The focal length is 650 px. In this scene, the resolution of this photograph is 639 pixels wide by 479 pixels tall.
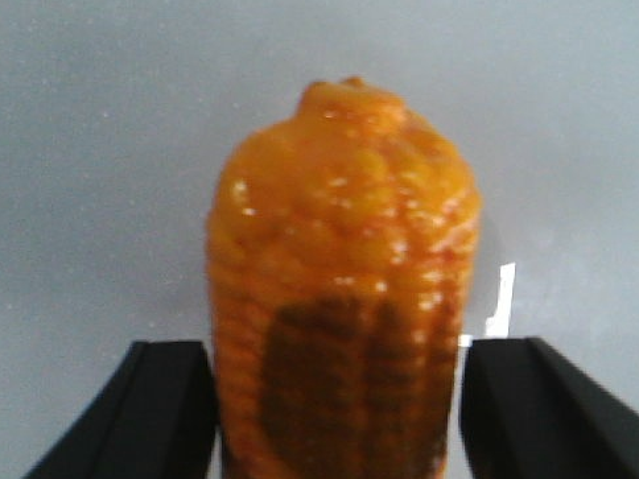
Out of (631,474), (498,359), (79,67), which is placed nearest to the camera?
(631,474)

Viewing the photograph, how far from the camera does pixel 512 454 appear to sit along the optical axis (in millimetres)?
89

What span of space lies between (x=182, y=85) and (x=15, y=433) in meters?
0.089

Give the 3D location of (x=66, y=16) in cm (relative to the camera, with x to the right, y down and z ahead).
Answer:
(-4.9, -4.3, 12.5)

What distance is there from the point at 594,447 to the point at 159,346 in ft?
0.219

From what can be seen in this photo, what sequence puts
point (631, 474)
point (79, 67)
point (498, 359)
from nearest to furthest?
point (631, 474) → point (498, 359) → point (79, 67)

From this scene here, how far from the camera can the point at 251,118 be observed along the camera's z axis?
5.12 inches

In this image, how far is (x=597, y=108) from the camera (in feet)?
0.427

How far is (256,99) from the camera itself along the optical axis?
129 mm

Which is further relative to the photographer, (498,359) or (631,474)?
(498,359)

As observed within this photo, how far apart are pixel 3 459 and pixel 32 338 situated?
0.032 m

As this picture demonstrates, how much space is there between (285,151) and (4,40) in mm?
72

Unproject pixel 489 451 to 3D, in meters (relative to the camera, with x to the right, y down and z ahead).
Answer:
(0.025, 0.032, 0.098)

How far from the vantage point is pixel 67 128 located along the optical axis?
13.1cm

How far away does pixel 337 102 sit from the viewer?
0.093 meters

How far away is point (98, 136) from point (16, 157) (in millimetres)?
17

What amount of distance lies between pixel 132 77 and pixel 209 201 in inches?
1.13

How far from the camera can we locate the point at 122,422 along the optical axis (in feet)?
0.299

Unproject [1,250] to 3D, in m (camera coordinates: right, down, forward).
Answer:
(-0.067, 0.002, 0.139)

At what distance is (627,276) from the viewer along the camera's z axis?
0.140 meters

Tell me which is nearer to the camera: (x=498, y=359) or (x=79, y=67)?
(x=498, y=359)

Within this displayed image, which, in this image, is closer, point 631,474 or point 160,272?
point 631,474

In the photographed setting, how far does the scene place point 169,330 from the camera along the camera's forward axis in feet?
0.472
